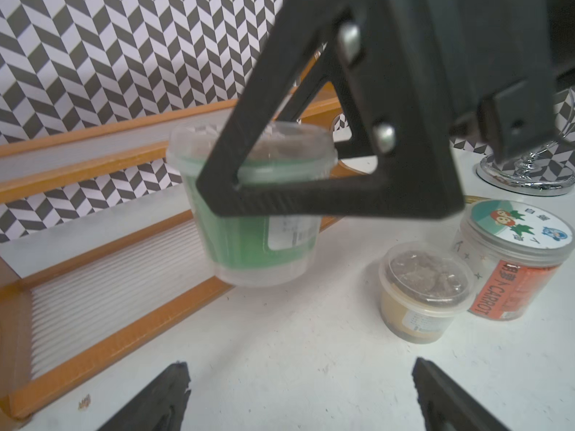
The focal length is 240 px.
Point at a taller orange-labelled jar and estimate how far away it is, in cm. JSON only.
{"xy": [515, 259], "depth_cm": 20.7}
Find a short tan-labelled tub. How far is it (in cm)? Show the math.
Location: (425, 293)
Edge pixels: (385, 324), (453, 253)
Size in the image = sqrt((453 - 385)^2 + (324 - 253)^2) = 98 px
Real size ≈ 8.8 cm
Distance from the camera = focal length * real size / size in the image = 240 * 8.8 / 98 = 21.6 cm
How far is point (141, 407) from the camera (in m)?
0.07
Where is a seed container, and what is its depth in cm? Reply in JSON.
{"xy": [255, 240], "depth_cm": 11.5}
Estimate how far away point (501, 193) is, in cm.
42.9
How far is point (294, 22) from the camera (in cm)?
6.0
